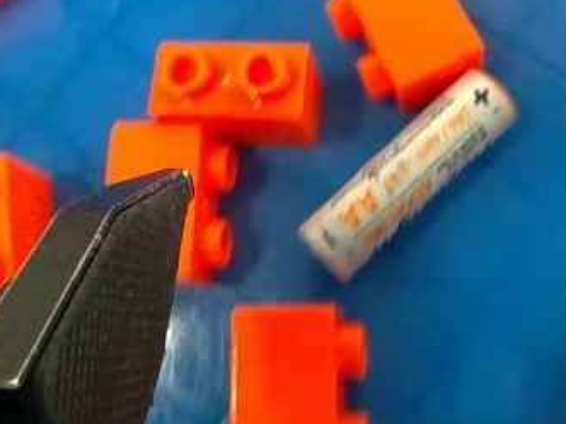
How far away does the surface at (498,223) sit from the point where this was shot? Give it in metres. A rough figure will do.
0.13 m.
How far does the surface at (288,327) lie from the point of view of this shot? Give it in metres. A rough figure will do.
0.12 m.
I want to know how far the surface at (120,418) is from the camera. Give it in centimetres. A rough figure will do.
8 cm.
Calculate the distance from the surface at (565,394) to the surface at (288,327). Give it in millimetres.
52 mm.
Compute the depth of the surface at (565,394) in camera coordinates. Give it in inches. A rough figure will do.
5 in.
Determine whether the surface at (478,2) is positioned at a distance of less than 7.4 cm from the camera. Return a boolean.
False
